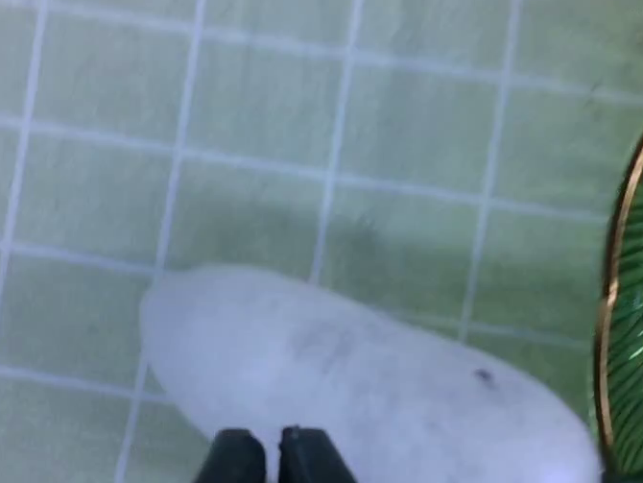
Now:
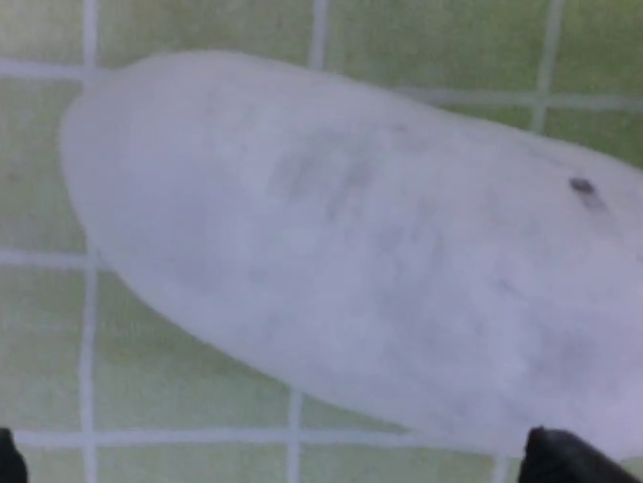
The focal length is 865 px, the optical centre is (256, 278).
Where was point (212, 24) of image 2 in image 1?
[248, 246]
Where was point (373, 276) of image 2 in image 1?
[346, 417]
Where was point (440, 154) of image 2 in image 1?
[394, 345]
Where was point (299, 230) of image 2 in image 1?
[301, 382]
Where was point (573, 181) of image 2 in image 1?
[479, 372]
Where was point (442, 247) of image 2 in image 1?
[391, 403]
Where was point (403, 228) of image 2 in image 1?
[367, 388]
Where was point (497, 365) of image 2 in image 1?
out of view
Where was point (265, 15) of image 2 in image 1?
[284, 245]
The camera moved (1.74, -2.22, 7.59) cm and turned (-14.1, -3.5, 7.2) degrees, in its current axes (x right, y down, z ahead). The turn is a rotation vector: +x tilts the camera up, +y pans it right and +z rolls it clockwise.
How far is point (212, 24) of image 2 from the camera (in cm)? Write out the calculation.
Same point in image 1: (248, 246)
Lens distortion: small
Corrected for the turn = (248, 246) rotated by (14.1, 3.5, -7.2) degrees = (284, 25)
Disparity in x = 284 - 212 = 72 px
Pixels from centre = 284 - 256 = 28 px
Depth = (focal length × move right - pixels from centre × move ahead) / disparity = (865 × 1.74 - 28 × 7.59) / 72 = (1505.1 - 212.52) / 72 = 1292.58 / 72 = 18.0 cm
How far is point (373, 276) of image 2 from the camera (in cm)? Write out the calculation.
Same point in image 1: (346, 417)
Lens distortion: small
Corrected for the turn = (346, 417) rotated by (14.1, 3.5, -7.2) degrees = (402, 188)
Disparity in y = 188 - 276 = -88 px
Pixels from centre = 188 - 278 = -90 px
Depth = (focal length × move down - pixels from centre × move ahead) / disparity = (865 × (-2.22) - (-90) × 7.59) / (-88) = (-1920.3 - (-683.1)) / (-88) = -1237.2 / (-88) = 14.1 cm
